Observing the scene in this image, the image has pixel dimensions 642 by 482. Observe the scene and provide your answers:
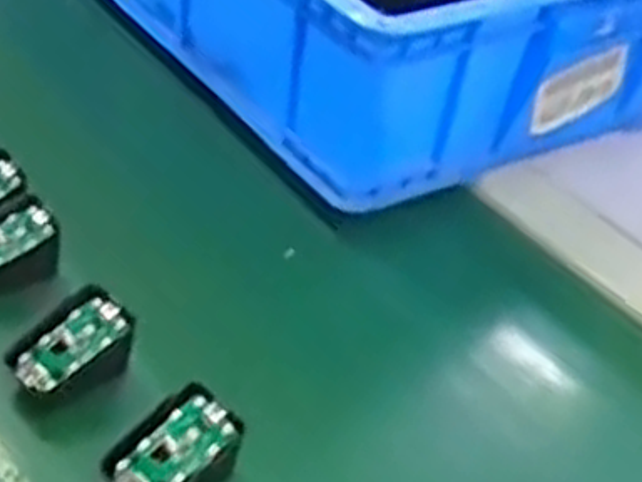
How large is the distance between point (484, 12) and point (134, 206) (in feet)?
0.824

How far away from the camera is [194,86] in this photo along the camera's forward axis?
905 mm

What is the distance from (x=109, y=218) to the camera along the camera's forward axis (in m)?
0.762

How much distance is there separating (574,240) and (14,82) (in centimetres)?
40.7

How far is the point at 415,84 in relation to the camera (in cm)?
73.9

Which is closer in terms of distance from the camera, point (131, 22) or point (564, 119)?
point (564, 119)

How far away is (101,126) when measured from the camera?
2.762 feet

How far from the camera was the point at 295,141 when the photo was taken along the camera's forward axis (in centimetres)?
79.5

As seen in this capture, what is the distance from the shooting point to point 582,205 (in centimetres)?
83.5

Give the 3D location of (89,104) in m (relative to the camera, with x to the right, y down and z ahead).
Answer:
(-0.169, -0.100, 0.862)

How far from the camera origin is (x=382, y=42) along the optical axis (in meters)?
0.715

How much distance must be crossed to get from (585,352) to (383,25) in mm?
224

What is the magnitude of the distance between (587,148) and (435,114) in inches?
6.82

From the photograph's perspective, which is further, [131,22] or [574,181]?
[131,22]

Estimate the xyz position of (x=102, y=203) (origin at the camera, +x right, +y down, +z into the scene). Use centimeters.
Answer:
(-14.2, -2.4, 77.2)

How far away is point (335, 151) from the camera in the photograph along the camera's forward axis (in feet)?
2.519

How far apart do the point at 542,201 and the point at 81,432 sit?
0.357 metres

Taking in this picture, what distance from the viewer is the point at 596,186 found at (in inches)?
33.70

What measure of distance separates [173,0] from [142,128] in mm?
106

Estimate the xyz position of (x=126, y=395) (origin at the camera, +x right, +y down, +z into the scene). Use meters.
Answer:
(-0.107, 0.085, 0.656)
